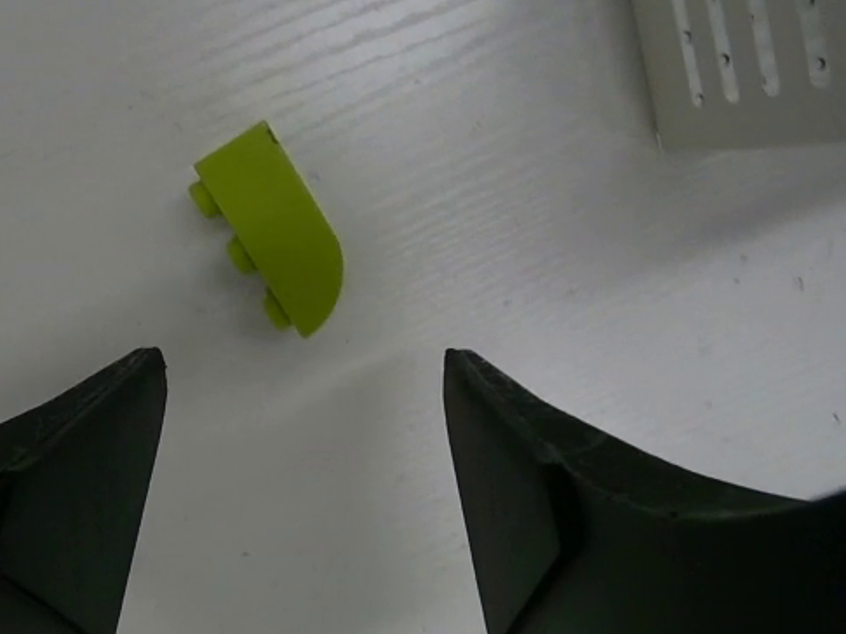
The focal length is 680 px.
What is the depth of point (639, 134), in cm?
18.5
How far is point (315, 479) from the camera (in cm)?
19.8
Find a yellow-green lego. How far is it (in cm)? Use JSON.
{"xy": [249, 185], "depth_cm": 15.2}
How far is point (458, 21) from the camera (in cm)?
17.8
